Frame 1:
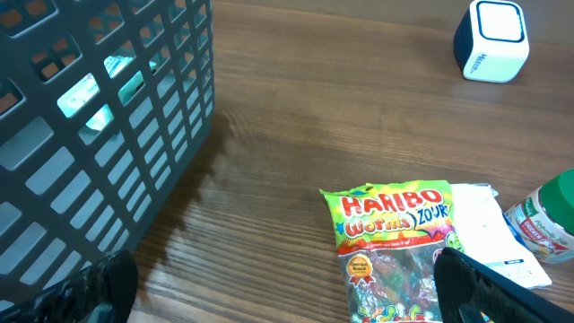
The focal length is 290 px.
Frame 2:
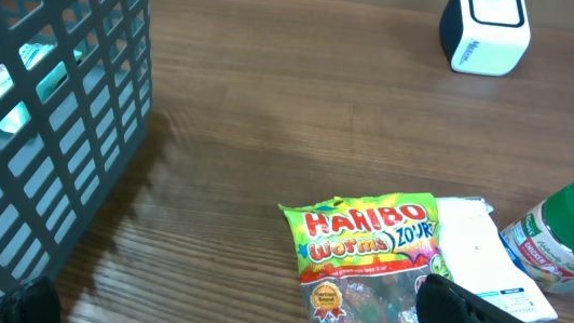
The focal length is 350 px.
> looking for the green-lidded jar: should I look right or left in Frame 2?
Right.
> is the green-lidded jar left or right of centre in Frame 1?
Right.
